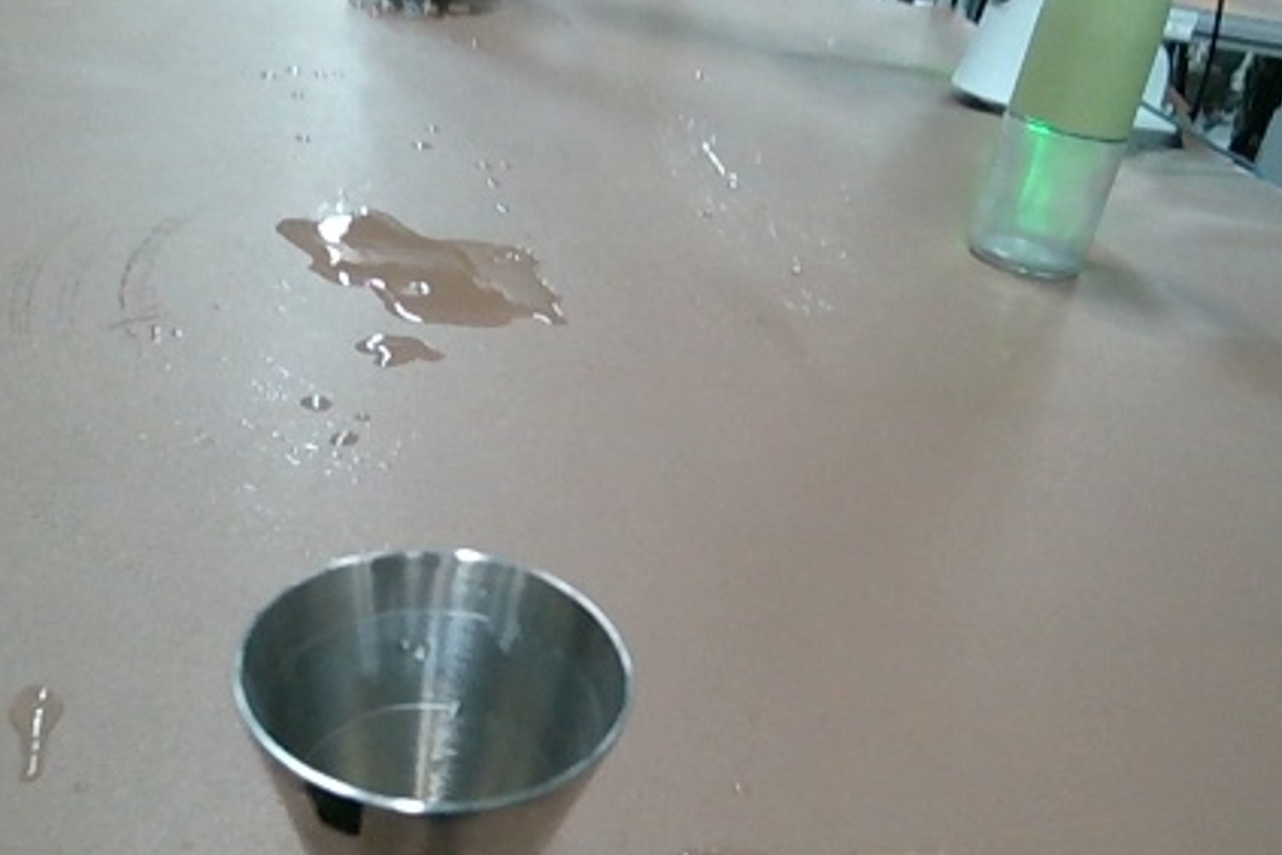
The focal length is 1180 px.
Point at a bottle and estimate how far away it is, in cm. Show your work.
Location: (1083, 56)
Opposite edges: (1035, 27), (1150, 66)
Apparent size = √((1150 - 1035)² + (66 - 27)²) = 121 px
Physical size ≈ 6.6 cm
Depth = focal length × physical size / apparent size = 1180 × 6.6 / 121 = 64.4 cm
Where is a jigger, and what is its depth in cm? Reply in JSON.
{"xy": [431, 817], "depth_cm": 12.5}
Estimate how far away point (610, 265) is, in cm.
60.1
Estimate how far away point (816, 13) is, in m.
1.48
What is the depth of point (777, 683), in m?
0.34
